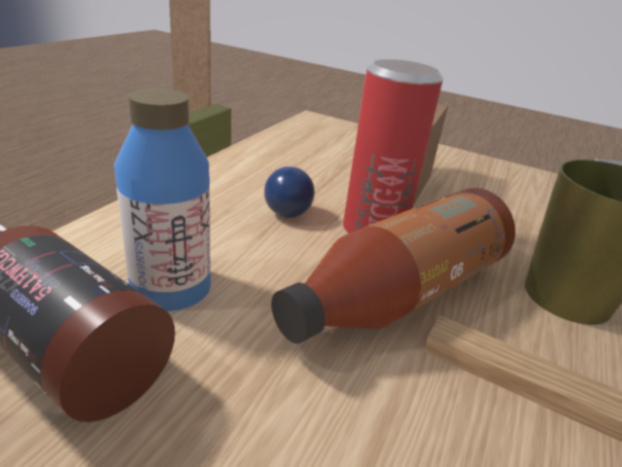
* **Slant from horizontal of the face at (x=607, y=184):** 87°
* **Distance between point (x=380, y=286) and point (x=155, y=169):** 13.4 centimeters
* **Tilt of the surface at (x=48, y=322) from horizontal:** 40°
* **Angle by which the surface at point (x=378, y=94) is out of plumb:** 0°
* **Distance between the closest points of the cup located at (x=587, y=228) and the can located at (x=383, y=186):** 8.8 centimeters
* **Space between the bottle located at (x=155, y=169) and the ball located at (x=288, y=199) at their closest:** 8.4 centimeters
